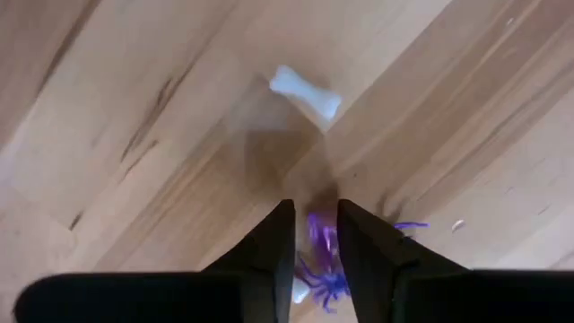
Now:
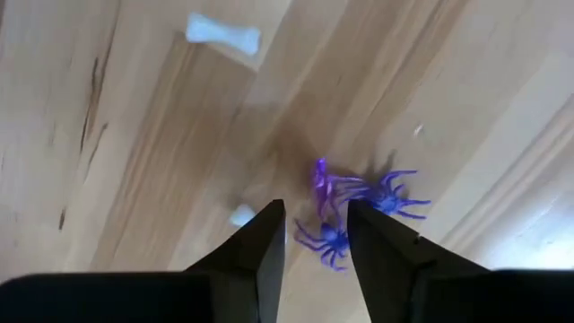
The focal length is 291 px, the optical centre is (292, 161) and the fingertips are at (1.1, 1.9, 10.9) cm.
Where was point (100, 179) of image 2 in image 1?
[131, 192]
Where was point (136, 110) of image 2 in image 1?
[192, 137]
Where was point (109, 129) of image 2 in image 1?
[158, 147]
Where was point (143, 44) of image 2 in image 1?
[222, 79]
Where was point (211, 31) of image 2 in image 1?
[295, 86]
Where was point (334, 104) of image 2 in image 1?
[386, 182]
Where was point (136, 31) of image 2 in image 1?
[220, 65]
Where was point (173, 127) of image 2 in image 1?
[223, 163]
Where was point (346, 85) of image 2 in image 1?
[403, 168]
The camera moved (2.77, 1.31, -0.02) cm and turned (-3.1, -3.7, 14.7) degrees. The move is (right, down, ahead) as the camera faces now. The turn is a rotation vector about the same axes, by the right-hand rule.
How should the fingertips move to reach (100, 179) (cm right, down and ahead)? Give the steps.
Same point in image 1: (131, 192)
Lens distortion: small
Corrected for the turn = (131, 192) rotated by (3.1, 3.7, -14.7) degrees = (166, 211)
Shift in x = 166 - 100 = 66 px
Pixels from centre = 166 - 292 = -126 px
Depth = (focal length * move right - pixels from centre * move ahead) / shift = (291 * 2.77 - (-126) * (-0.02)) / 66 = (806.07 - 2.52) / 66 = 803.55 / 66 = 12.2 cm
Right of the camera ~ -8.2 cm
Down from the camera ~ 0.8 cm
Offset = (right, down, depth) - fingertips = (-8.2, 0.8, 12.2) - (1.1, 1.9, 10.9) = (-9.3, -1.1, 1.3) cm
Between the fingers? no
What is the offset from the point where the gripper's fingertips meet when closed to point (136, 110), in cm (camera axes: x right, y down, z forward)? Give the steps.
Same point in image 1: (192, 137)
Lens distortion: small
Corrected for the turn = (192, 137) rotated by (3.1, 3.7, -14.7) degrees = (207, 145)
Shift in x = 207 - 136 = 71 px
Pixels from centre = 207 - 292 = -85 px
Depth = (focal length * move right - pixels from centre * move ahead) / shift = (291 * 2.77 - (-85) * (-0.02)) / 71 = (806.07 - 1.7) / 71 = 804.37 / 71 = 11.3 cm
Right of the camera = (x - centre x) * depth / focal length = (136 - 292) * 11.3 / 291 = -6.1 cm
Down from the camera = (y - centre y) * depth / focal length = (110 - 161) * 11.3 / 291 = -2.0 cm
Offset = (right, down, depth) - fingertips = (-6.1, -2.0, 11.3) - (1.1, 1.9, 10.9) = (-7.2, -3.9, 0.4) cm
Between the fingers? no
